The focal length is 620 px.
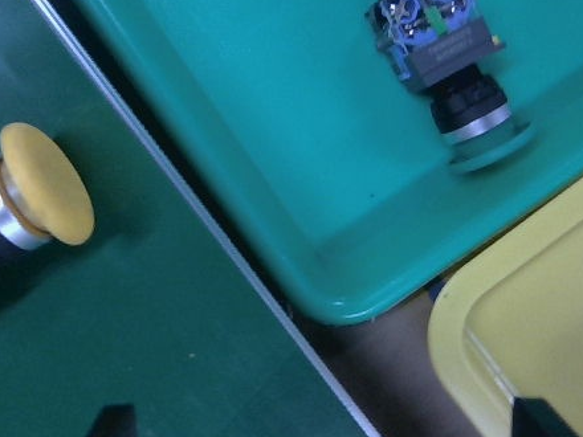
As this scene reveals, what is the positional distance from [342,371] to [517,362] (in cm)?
8.1

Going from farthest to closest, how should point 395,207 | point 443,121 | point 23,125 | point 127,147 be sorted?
point 395,207
point 443,121
point 127,147
point 23,125

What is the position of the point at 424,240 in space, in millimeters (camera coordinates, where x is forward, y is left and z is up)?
(260, -56, -9)

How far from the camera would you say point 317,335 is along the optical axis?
0.282 m

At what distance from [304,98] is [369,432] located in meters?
0.135

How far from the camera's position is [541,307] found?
286 mm

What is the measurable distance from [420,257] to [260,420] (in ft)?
0.308

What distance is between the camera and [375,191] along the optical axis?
0.272 metres

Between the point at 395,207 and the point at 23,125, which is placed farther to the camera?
the point at 395,207

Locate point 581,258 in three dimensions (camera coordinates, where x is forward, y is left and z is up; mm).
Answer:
(284, -131, -18)

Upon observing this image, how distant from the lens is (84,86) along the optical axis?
18.9 centimetres

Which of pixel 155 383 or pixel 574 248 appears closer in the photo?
pixel 155 383

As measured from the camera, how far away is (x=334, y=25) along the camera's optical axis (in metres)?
0.259

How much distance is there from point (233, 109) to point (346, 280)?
0.087 m

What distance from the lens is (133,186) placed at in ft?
0.640

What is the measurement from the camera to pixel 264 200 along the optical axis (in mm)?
256

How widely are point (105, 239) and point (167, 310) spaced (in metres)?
0.031

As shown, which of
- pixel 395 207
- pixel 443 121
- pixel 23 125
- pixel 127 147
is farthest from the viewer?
pixel 395 207

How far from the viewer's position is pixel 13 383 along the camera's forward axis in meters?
0.202

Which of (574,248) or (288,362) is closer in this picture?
(288,362)

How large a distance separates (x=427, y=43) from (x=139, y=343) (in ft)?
0.500

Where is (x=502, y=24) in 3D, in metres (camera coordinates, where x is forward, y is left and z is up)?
(0.266, -0.091, 0.084)

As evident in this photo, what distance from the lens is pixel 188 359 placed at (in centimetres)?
20.5
